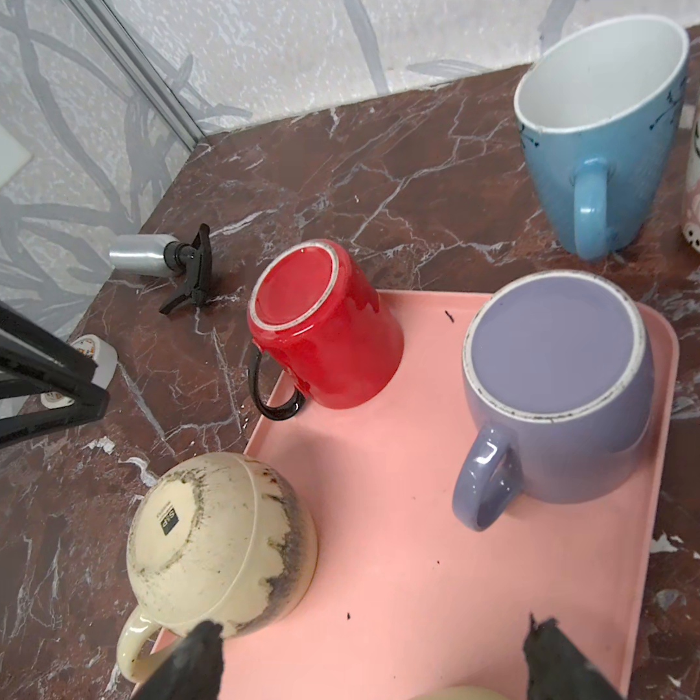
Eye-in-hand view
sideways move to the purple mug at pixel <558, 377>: 3.2 in to the right
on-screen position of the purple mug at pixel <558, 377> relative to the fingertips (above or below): above
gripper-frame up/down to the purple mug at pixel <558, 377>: 0.4 in up
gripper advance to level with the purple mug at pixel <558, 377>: 4.1 in
